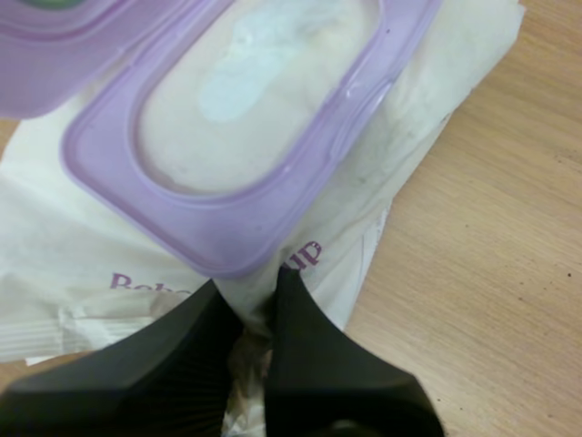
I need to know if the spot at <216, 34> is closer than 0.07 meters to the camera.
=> No.
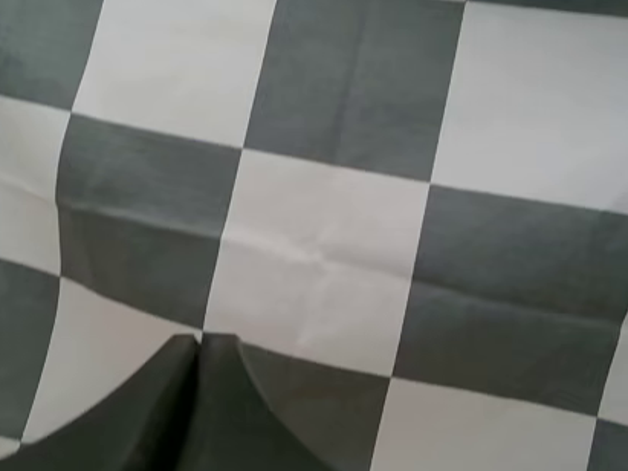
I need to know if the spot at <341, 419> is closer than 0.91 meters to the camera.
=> Yes.
